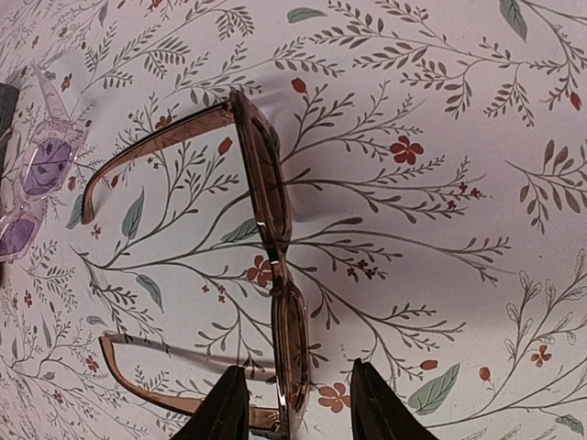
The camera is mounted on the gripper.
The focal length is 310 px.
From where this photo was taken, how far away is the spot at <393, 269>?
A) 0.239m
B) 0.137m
B
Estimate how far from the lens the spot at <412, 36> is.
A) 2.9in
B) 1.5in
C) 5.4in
C
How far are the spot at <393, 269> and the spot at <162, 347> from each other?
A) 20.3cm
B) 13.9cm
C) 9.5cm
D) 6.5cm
B
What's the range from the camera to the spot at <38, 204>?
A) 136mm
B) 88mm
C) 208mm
C
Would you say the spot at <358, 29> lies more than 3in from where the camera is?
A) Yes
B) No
A
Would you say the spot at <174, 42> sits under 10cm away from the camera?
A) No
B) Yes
A
